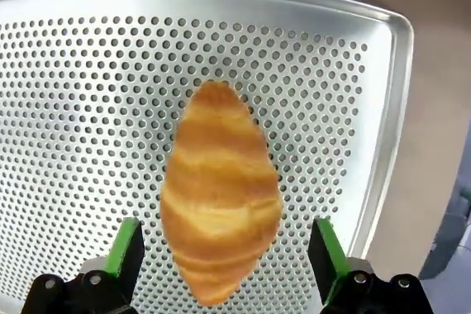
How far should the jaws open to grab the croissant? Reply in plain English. Looks like 0.06 meters.
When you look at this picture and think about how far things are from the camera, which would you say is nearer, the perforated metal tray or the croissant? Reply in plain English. The croissant sits closer.
